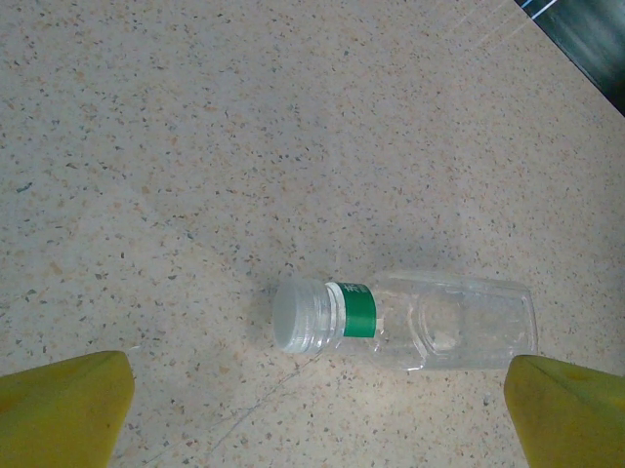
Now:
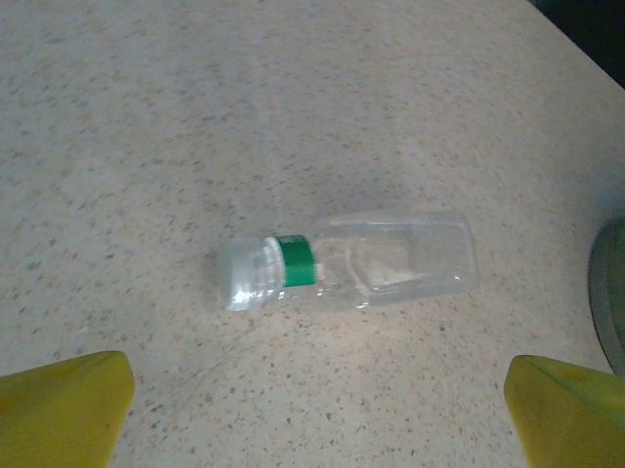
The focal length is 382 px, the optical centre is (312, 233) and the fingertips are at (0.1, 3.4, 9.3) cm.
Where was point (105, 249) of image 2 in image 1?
[170, 269]
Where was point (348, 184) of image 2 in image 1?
[406, 239]
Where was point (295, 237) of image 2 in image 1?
[358, 286]
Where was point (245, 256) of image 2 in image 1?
[308, 298]
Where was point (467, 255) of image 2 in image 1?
[527, 331]
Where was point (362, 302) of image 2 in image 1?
[419, 364]
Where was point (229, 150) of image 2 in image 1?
[299, 189]
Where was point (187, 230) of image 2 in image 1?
[248, 262]
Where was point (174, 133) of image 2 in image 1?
[250, 166]
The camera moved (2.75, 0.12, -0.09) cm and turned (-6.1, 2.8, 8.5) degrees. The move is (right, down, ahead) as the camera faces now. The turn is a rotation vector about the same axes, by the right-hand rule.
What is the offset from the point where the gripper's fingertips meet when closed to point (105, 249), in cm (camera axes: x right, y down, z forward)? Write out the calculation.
Same point in image 1: (170, 269)
Lens distortion: small
Corrected for the turn = (170, 269) rotated by (6.1, -2.8, -8.5) degrees = (154, 251)
Disparity in x = 154 − 105 = 49 px
Pixels from centre = 154 − 312 = -158 px
Depth = (focal length × move right − pixels from centre × move ahead) ÷ disparity = (382 × 2.75 − (-158) × (-0.09)) ÷ 49 = (1050.5 − 14.22) ÷ 49 = 1036.28 ÷ 49 = 21.1 cm
Right of the camera = (x − centre x) × depth ÷ focal length = (105 − 312) × 21.1 ÷ 382 = -11.4 cm
Down from the camera = (y − centre y) × depth ÷ focal length = (249 − 233) × 21.1 ÷ 382 = 0.9 cm
Offset = (right, down, depth) − fingertips = (-11.4, 0.9, 21.1) − (0.1, 3.4, 9.3) = (-11.5, -2.5, 11.8) cm
Between the fingers? no
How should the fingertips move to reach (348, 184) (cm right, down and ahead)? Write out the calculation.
Same point in image 1: (406, 239)
Lens distortion: small
Corrected for the turn = (406, 239) rotated by (6.1, -2.8, -8.5) degrees = (384, 186)
Disparity in x = 384 − 348 = 36 px
Pixels from centre = 384 − 312 = 72 px
Depth = (focal length × move right − pixels from centre × move ahead) ÷ disparity = (382 × 2.75 − 72 × (-0.09)) ÷ 36 = (1050.5 − (-6.48)) ÷ 36 = 1056.98 ÷ 36 = 29.4 cm
Right of the camera = (x − centre x) × depth ÷ focal length = (348 − 312) × 29.4 ÷ 382 = 2.8 cm
Down from the camera = (y − centre y) × depth ÷ focal length = (184 − 233) × 29.4 ÷ 382 = -3.8 cm
Offset = (right, down, depth) − fingertips = (2.8, -3.8, 29.4) − (0.1, 3.4, 9.3) = (2.7, -7.2, 20.1) cm
Between the fingers? no
